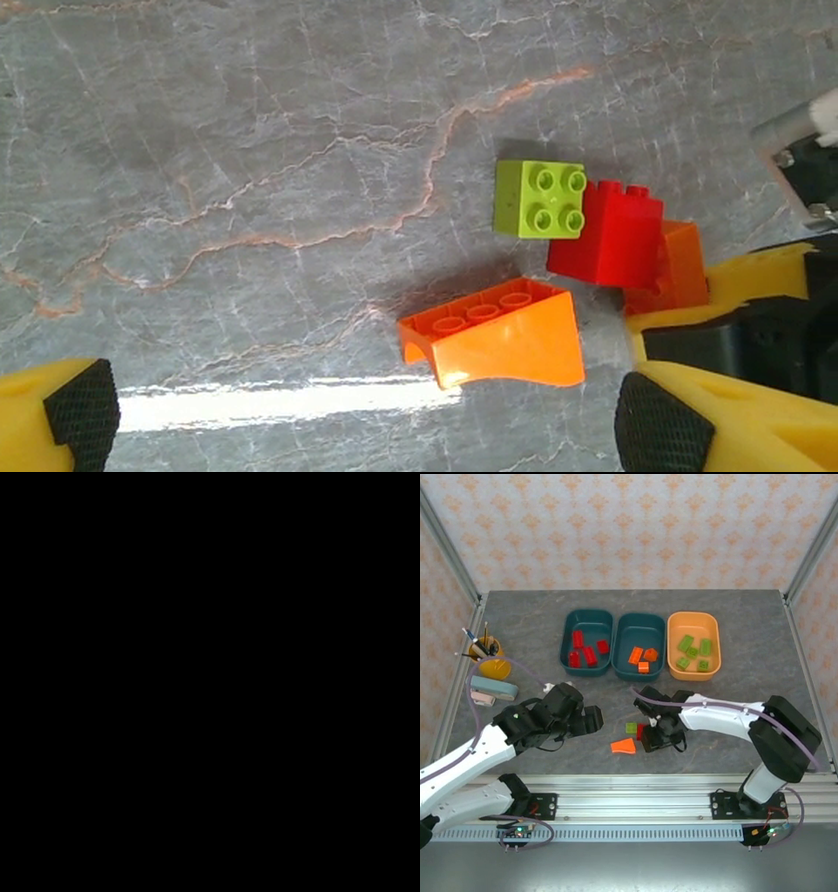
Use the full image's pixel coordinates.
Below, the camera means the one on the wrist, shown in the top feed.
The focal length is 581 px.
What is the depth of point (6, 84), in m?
0.186
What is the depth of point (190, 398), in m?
0.209
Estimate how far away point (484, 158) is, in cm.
25.0
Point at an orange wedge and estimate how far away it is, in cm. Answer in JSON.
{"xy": [492, 336], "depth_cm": 21.6}
